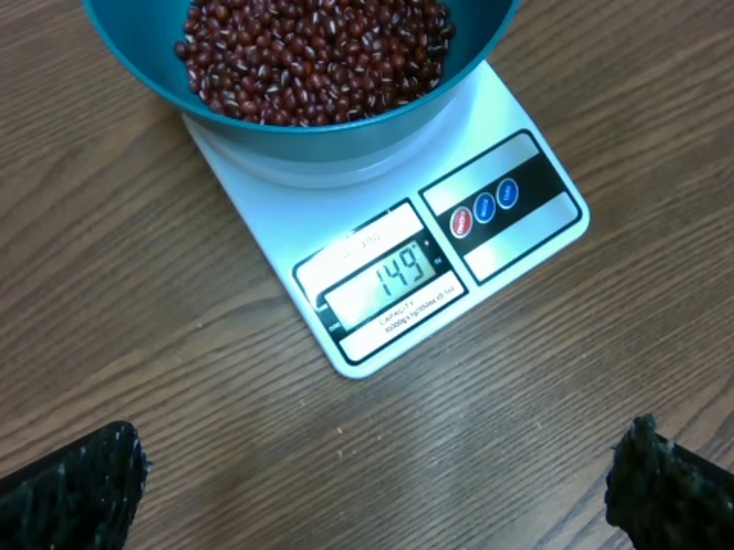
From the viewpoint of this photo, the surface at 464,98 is 25.4 centimeters away.
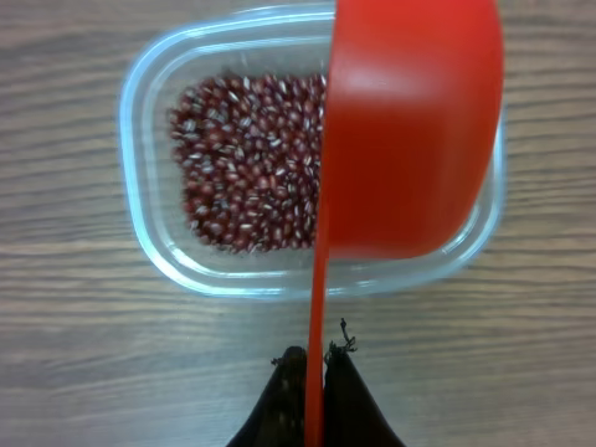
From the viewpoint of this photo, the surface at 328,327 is 25.0 centimeters away.
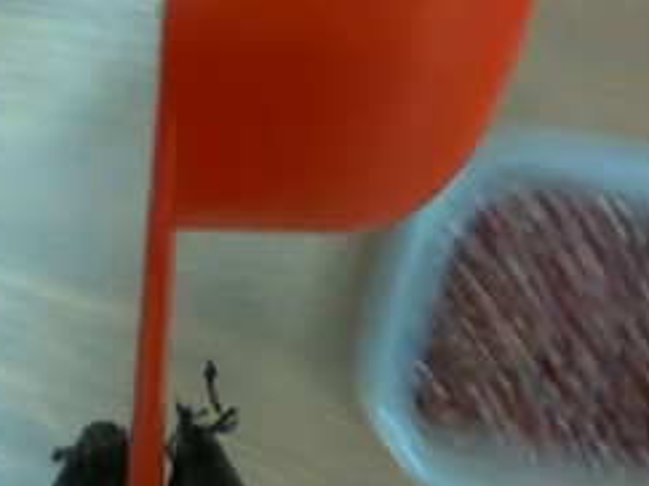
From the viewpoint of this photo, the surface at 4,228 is 30.8 centimeters away.
